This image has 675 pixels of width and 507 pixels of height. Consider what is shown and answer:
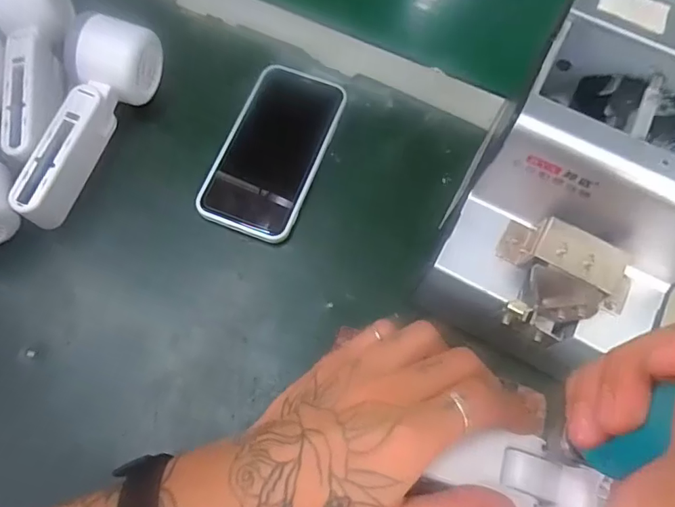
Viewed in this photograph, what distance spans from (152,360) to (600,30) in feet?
1.085

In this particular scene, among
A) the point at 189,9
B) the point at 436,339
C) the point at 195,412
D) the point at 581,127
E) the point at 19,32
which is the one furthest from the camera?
the point at 189,9

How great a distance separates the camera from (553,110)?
0.799 feet

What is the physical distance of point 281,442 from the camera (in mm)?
237

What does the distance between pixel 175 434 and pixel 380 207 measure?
0.217 meters

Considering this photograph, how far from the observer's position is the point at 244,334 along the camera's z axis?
339 millimetres

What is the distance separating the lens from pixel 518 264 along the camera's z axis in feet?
0.924

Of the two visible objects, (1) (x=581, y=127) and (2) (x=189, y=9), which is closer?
(1) (x=581, y=127)

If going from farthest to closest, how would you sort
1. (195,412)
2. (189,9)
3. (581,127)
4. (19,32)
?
1. (189,9)
2. (19,32)
3. (195,412)
4. (581,127)

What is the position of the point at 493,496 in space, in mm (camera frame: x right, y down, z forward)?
(77, 120, 248)

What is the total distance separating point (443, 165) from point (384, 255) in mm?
88

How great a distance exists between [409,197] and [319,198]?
70 mm

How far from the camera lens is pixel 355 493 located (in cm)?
22.0

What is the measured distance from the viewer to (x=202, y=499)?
0.756 feet

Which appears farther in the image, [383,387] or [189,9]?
[189,9]

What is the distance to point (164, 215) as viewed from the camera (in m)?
0.374

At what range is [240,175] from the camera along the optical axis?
367mm

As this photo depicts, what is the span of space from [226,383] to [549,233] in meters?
0.217

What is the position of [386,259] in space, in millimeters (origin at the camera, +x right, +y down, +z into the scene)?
(37, 4, 371)

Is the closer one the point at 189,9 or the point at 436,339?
the point at 436,339

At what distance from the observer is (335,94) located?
1.293 feet

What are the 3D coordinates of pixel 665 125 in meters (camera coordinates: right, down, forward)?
(0.201, -0.078, 0.311)

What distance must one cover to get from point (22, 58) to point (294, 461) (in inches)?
13.30
